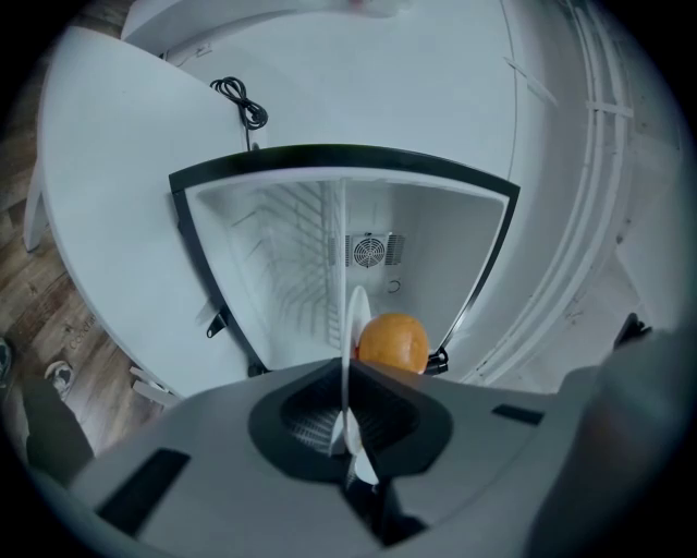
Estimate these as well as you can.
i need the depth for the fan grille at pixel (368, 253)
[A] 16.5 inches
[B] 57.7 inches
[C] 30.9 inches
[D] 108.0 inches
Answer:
A
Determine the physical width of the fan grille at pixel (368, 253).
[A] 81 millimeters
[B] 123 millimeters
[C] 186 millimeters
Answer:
A
